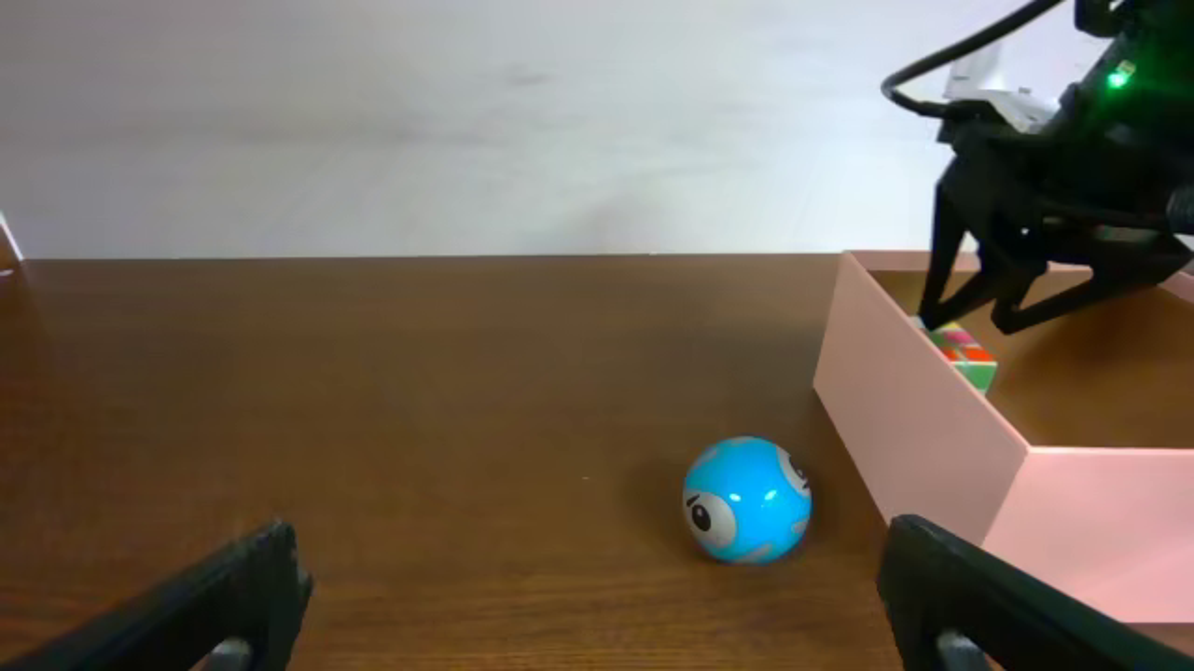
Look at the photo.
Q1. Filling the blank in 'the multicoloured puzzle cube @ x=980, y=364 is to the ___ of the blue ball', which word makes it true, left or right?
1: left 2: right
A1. 2

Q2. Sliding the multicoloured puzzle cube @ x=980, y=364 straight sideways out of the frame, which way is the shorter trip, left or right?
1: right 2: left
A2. 1

